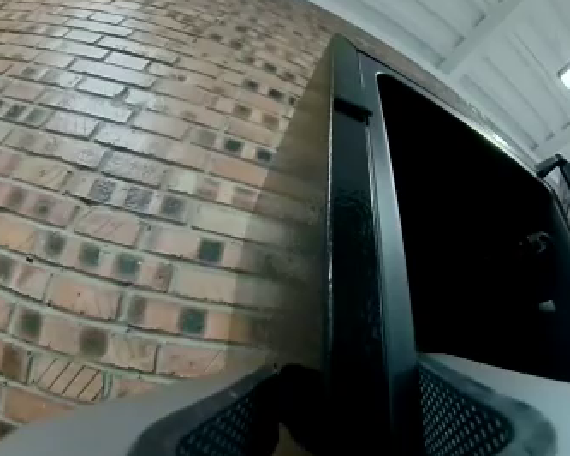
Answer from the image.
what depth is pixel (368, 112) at Roughly 12.7 centimetres
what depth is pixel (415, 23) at Roughly 138.1 centimetres
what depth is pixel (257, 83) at Roughly 67.3 centimetres
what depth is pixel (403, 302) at Roughly 9.2 centimetres
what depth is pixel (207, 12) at Roughly 76.6 centimetres
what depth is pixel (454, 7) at Roughly 120.0 centimetres
